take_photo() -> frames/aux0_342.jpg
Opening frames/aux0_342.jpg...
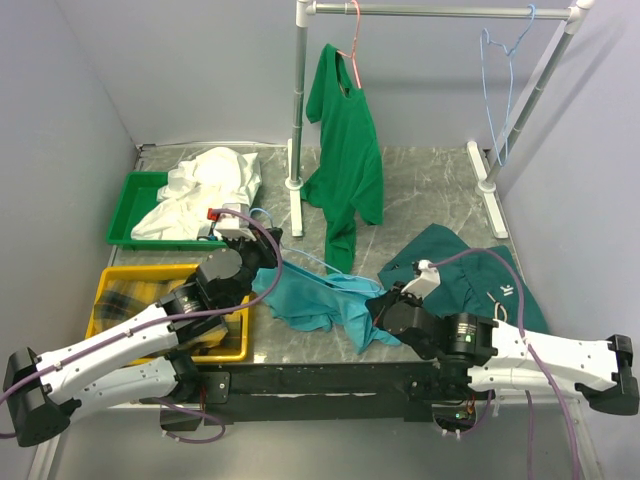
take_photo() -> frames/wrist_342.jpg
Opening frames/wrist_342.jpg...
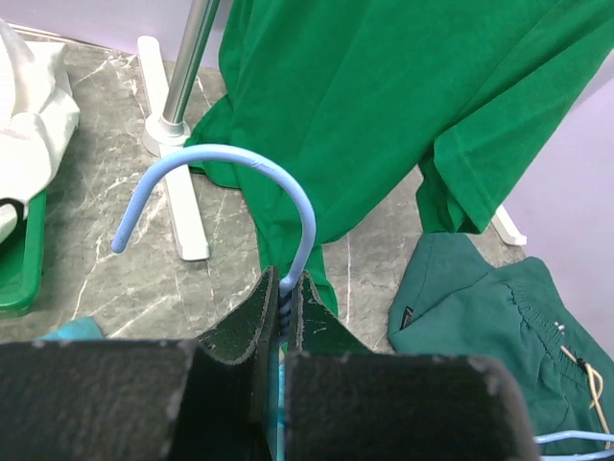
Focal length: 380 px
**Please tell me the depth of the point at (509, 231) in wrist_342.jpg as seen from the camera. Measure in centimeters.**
69.0 centimeters

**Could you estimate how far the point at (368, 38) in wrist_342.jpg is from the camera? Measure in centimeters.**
33.1 centimeters

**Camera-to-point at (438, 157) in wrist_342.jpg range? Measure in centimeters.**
28.0 centimeters

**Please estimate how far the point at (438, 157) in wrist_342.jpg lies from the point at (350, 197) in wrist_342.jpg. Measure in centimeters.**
9.6 centimeters

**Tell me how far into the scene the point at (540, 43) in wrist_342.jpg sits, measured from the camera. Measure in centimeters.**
23.7 centimeters

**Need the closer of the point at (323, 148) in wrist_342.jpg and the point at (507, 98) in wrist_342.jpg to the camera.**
The point at (507, 98) in wrist_342.jpg

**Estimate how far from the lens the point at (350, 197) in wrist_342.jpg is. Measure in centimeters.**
35.3 centimeters

